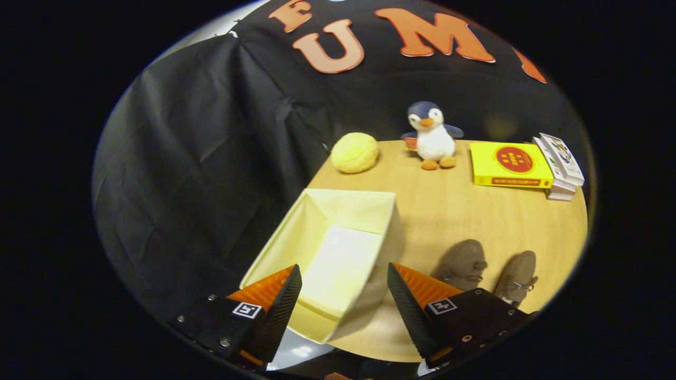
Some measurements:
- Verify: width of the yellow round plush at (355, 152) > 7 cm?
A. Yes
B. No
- A
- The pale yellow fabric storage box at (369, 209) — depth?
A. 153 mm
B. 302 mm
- B
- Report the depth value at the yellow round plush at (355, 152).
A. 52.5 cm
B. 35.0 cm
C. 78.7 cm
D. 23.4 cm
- A
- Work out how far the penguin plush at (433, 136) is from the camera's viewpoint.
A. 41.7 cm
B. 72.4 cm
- A
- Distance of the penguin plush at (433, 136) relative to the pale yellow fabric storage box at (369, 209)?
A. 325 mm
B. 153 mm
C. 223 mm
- A
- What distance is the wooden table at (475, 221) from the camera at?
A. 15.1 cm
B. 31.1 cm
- B
